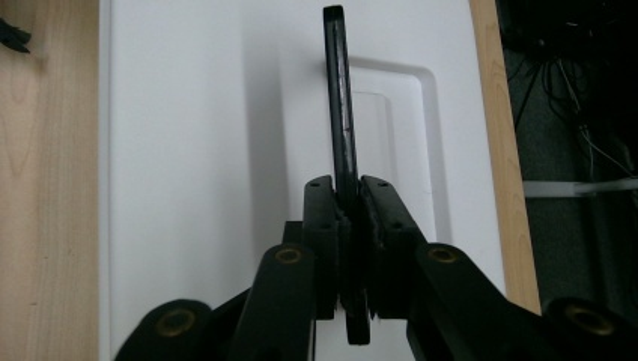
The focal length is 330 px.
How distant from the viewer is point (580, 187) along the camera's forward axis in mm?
1317

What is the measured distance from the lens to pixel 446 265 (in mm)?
66

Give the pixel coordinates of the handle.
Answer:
[340,113]

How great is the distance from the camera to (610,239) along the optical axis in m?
1.418

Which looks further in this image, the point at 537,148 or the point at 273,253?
the point at 537,148

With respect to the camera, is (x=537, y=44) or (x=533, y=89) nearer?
(x=537, y=44)

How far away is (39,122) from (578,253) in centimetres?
171.1

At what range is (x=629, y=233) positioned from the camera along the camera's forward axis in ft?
4.847

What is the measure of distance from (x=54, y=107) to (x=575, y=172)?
1720 mm

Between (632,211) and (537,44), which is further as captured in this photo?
(632,211)

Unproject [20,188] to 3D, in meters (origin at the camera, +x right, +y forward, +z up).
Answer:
(-0.197, 0.214, -0.006)

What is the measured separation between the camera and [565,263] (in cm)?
129.3

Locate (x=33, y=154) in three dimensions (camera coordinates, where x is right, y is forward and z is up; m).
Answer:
(-0.192, 0.219, 0.018)

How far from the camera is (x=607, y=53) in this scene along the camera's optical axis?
1427 mm

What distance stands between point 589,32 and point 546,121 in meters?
0.344

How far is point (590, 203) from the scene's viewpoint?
139.6 centimetres

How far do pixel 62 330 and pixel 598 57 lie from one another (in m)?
2.003

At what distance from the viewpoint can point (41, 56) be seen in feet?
0.744
